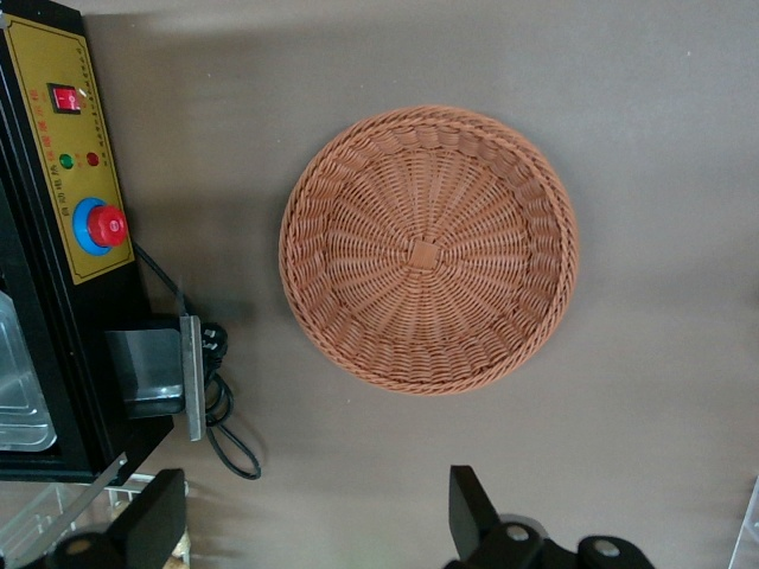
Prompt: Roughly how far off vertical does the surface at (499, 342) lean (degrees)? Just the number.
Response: 45

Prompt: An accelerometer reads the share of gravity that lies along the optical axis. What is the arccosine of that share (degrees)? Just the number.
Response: 18

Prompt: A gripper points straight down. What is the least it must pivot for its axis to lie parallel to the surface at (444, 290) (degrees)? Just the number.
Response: 89

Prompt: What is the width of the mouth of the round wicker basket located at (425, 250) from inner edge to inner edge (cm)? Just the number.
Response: 27.3

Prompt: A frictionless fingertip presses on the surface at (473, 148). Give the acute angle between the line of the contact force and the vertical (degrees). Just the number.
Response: 60

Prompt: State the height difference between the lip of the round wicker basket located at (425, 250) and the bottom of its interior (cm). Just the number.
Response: 4.3

